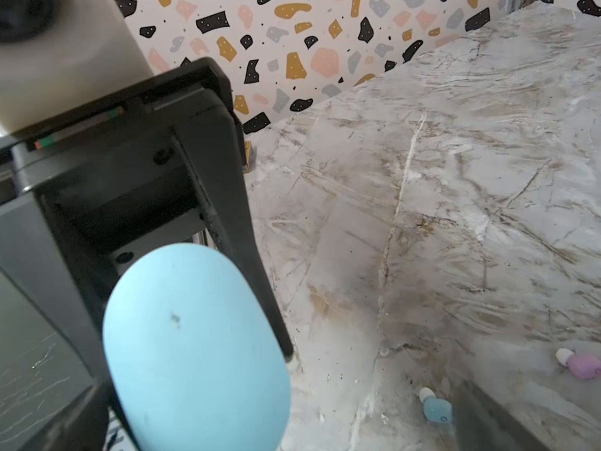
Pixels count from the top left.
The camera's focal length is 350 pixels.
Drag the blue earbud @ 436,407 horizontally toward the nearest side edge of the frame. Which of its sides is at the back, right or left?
left
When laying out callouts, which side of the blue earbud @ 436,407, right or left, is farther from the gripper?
right
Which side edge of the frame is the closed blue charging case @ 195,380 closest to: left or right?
left
